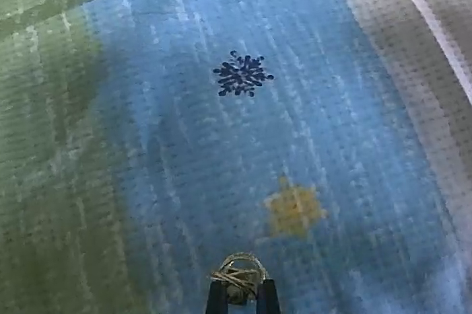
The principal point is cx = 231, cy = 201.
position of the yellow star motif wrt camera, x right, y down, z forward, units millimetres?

19, 5, 147

